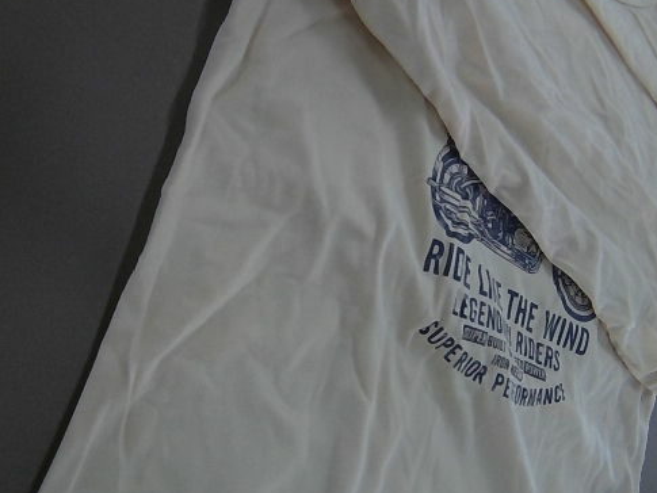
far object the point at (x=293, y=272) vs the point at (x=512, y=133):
the point at (x=512, y=133)
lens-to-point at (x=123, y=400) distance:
8.7 inches
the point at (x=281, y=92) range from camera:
10.3 inches
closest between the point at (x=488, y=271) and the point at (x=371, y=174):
the point at (x=371, y=174)
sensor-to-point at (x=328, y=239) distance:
10.7 inches
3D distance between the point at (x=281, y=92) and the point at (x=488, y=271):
6.0 inches
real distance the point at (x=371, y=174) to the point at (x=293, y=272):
2.4 inches
